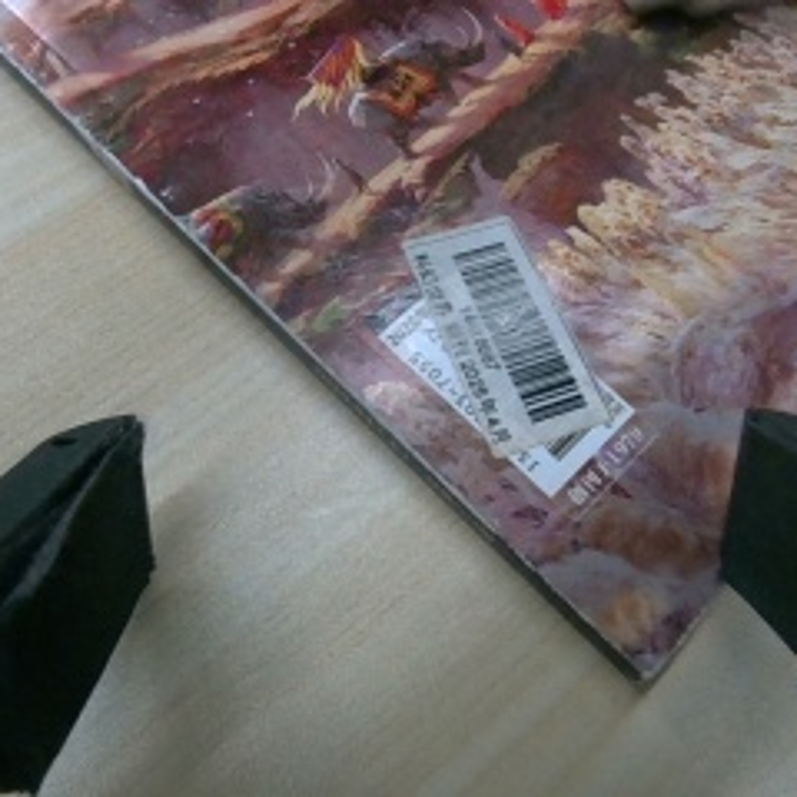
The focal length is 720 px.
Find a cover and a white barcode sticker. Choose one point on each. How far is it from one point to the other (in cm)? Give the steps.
Cover: pixel (596, 224), depth ≈ 12.4 cm
White barcode sticker: pixel (536, 403), depth ≈ 10.9 cm
Difference in the image plane ≈ 3.4 cm
Depth difference = 12.4 - 10.9 = 1.5 cm
Distance = sqrt(difference in the image plane^2 + depth difference^2) = sqrt(3.4^2 + 1.5^2) = 3.7 cm
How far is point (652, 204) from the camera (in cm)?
12.6
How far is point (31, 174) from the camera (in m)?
0.133
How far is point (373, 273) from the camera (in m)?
0.118
